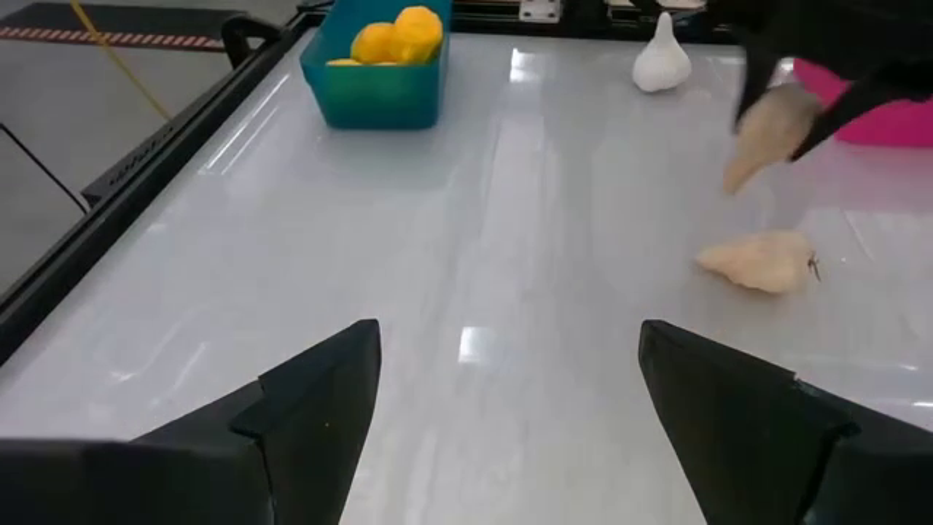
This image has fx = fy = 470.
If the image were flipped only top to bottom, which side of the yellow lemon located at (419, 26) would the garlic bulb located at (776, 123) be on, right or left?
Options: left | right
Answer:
right
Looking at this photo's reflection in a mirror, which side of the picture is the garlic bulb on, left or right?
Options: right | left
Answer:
left
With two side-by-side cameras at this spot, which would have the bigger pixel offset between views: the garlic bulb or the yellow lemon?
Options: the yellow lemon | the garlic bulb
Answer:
the garlic bulb
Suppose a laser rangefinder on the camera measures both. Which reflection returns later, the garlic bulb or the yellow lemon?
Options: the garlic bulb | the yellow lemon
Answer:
the yellow lemon
